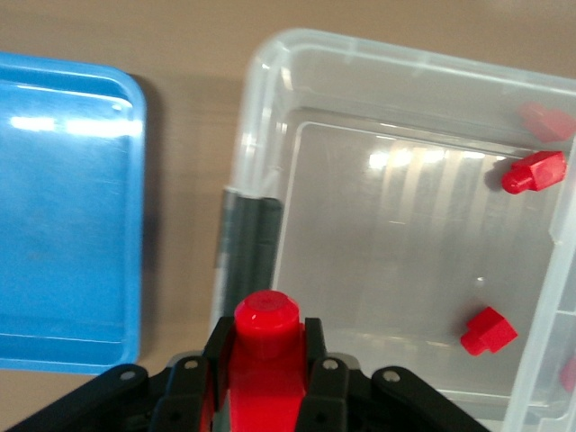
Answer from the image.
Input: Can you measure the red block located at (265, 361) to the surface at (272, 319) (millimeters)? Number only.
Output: 17
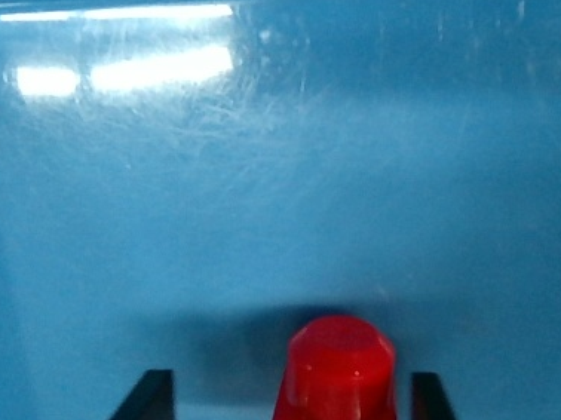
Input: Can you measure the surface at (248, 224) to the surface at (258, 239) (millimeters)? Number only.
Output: 5
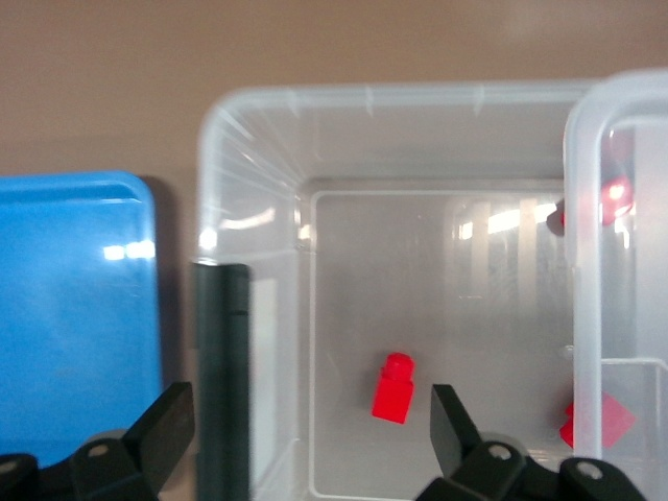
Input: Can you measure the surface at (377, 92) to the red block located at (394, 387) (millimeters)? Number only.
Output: 249
